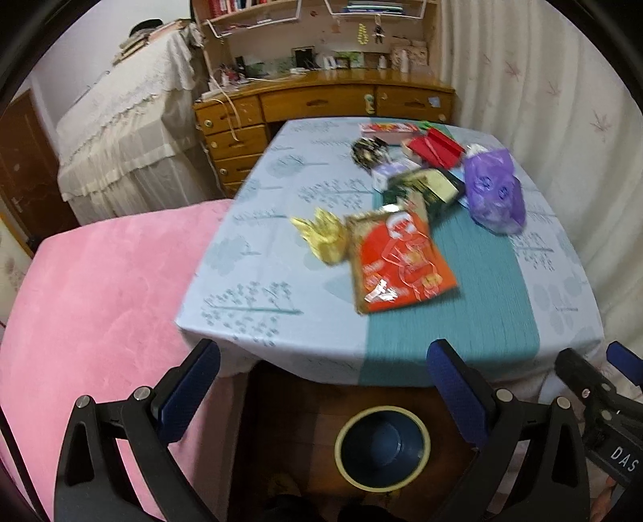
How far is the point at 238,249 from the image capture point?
34.5 cm

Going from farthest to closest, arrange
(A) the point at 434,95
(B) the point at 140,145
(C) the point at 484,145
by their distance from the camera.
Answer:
(B) the point at 140,145 > (A) the point at 434,95 > (C) the point at 484,145

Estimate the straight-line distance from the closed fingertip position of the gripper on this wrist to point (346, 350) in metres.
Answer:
0.13

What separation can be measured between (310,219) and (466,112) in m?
0.86

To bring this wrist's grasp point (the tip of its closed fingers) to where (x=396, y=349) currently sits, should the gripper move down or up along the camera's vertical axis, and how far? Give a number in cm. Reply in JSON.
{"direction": "down", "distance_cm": 4.6}

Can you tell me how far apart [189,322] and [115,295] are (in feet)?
1.44

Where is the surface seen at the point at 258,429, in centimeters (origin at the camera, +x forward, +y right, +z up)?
(74.4, -22.5, -57.1)

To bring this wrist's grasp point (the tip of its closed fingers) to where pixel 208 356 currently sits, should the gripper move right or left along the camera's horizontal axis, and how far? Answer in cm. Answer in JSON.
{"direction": "left", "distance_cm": 4.8}

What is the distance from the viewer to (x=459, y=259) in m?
0.30

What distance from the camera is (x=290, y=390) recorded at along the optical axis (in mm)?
828

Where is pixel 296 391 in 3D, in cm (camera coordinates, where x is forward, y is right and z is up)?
(82.4, -8.8, -43.5)

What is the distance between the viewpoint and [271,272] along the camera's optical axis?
31.5 cm

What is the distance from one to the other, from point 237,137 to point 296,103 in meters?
0.34

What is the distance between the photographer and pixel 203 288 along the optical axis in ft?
1.02

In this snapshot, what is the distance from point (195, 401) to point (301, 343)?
181 millimetres

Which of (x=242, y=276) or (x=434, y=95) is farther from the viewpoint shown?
(x=434, y=95)

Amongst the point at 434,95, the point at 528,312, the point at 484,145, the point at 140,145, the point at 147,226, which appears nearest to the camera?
the point at 528,312

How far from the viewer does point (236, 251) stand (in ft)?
1.13

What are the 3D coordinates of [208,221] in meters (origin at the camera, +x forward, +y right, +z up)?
(0.586, -0.290, 0.131)

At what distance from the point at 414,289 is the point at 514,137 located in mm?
638

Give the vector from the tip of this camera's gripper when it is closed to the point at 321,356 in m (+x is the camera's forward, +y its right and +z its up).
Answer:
(0.125, 0.001, -0.056)

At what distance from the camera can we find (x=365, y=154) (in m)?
0.39

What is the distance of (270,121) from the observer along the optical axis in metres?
0.95

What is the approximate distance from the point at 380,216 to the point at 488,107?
2.273 feet

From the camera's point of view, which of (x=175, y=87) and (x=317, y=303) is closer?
(x=317, y=303)

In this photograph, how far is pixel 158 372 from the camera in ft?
1.23

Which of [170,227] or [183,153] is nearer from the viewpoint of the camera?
[170,227]
